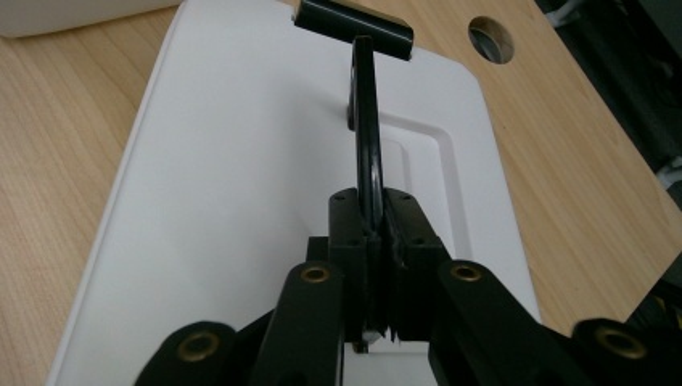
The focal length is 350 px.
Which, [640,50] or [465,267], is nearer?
[465,267]

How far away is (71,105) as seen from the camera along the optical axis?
189 mm

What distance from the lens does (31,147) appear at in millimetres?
178

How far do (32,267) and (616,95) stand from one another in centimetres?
173.9

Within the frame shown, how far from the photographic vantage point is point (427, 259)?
7.7 centimetres

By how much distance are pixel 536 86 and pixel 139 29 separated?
0.312 m

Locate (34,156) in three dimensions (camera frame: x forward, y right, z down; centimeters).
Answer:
(17.7, -15.6, -1.8)

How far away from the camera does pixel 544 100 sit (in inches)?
12.05

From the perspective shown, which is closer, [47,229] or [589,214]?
[47,229]

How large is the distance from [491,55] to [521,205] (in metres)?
0.142

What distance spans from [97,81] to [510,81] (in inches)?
11.96

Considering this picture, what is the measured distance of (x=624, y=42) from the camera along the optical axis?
4.775 ft

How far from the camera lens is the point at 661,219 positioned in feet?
1.035

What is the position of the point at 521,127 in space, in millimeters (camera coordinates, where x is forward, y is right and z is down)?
(288, 150, -54)

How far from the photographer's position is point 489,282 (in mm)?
69

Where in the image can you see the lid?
[242,161]

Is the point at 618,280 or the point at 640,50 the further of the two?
the point at 640,50

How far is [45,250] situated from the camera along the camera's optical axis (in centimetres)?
16.8
